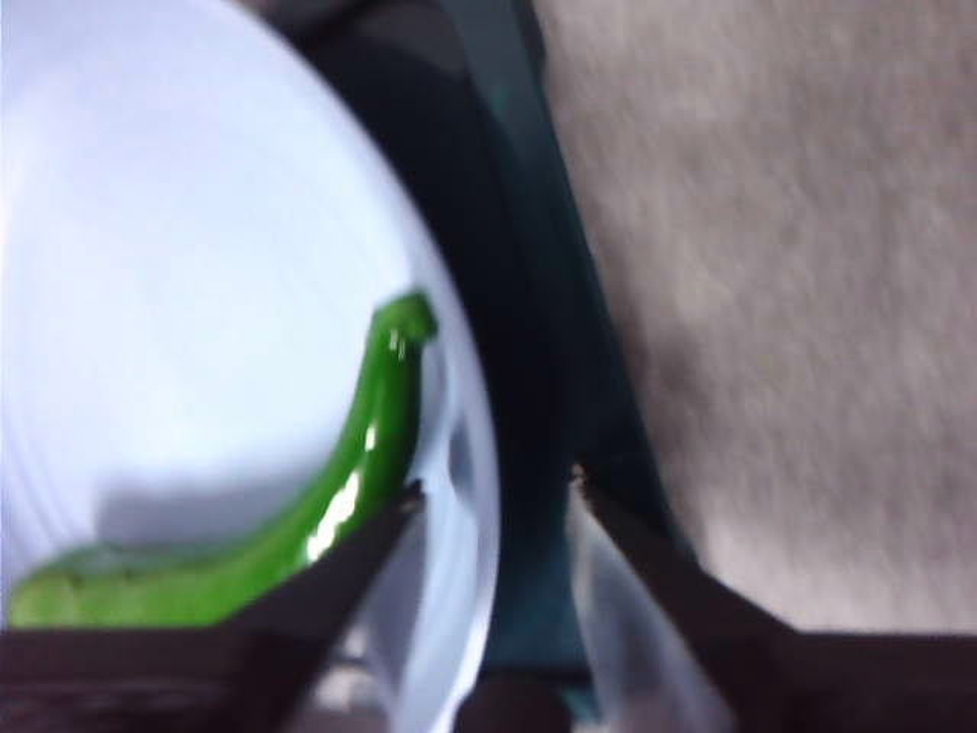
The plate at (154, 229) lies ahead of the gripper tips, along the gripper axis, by 66 mm.
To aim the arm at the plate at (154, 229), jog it 85 mm to the left and 42 mm up.
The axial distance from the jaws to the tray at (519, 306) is 27 mm.
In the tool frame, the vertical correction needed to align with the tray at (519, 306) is 34 mm up.
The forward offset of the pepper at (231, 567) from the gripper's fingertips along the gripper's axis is 17 mm.
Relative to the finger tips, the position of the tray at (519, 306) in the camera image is higher.
